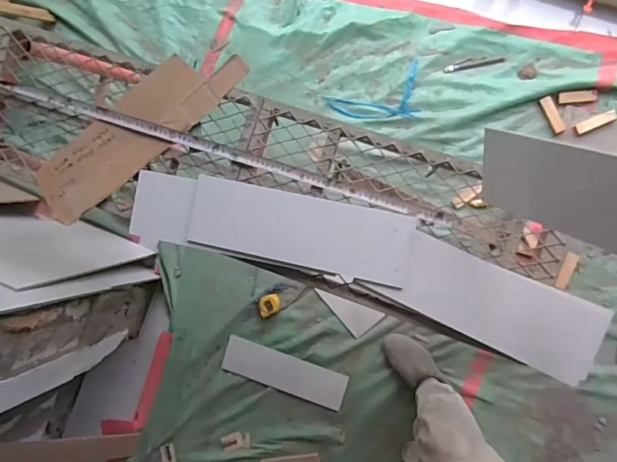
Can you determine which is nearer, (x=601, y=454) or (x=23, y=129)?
(x=601, y=454)

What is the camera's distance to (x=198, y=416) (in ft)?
5.095

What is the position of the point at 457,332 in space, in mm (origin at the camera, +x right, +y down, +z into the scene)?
(259, 176, 821)

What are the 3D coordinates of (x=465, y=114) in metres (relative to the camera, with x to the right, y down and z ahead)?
(0.457, -0.341, 1.381)

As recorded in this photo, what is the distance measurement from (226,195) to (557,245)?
586 millimetres

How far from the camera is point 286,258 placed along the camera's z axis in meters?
0.868

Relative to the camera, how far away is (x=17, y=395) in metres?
1.069

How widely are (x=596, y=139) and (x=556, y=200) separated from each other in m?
0.606

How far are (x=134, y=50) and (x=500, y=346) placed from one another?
4.710 ft

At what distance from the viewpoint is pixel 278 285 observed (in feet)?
4.894

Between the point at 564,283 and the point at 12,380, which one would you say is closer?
the point at 12,380

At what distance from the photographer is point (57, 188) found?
0.950 metres

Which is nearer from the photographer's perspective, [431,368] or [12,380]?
[12,380]

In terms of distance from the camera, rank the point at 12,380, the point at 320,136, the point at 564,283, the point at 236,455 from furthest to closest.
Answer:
the point at 236,455 → the point at 564,283 → the point at 12,380 → the point at 320,136

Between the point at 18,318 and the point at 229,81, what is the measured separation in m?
0.648

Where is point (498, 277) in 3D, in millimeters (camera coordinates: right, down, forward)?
(334, 83, 832)

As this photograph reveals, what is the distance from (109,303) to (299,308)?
558 mm

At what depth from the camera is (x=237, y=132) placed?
2.936ft

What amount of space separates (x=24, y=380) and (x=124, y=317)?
1.376 feet

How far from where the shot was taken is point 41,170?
3.143 ft

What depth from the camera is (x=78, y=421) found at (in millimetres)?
1642

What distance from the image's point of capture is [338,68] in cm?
147.8

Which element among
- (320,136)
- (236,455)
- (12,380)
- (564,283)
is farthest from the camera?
(236,455)
